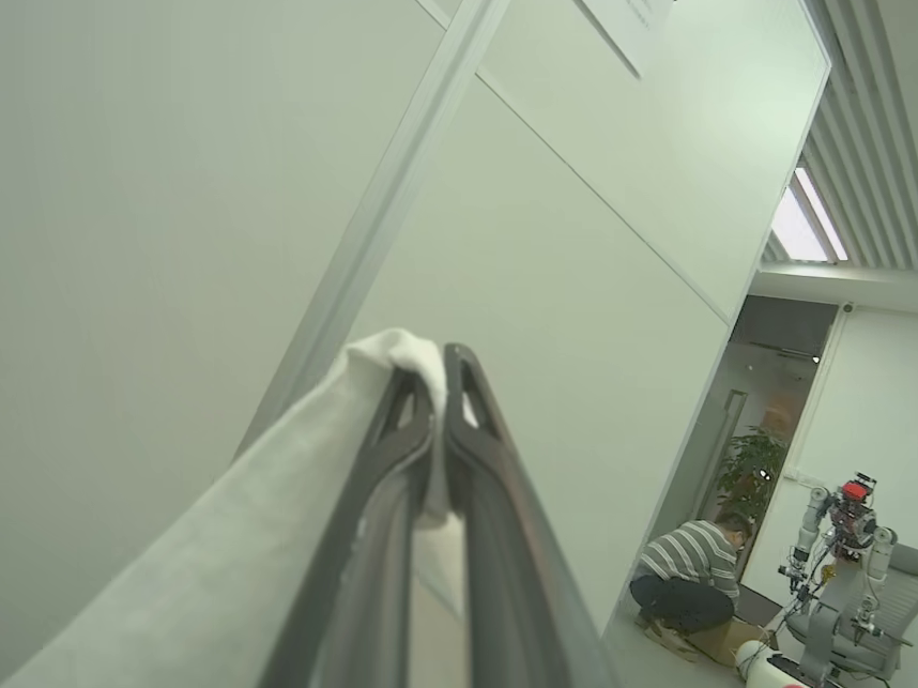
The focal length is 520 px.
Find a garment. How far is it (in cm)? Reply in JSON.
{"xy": [688, 554], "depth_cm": 260.7}
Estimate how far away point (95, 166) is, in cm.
45.7
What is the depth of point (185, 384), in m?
0.541
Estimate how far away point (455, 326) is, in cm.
72.7
